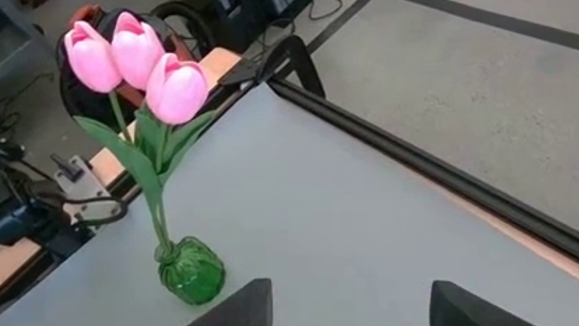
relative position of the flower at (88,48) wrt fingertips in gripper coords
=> left: 15cm / up: 6cm / forward: 21cm
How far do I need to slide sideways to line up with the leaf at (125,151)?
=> left: 16cm
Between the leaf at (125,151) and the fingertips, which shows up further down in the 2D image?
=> the fingertips
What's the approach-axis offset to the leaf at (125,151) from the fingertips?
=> 25cm
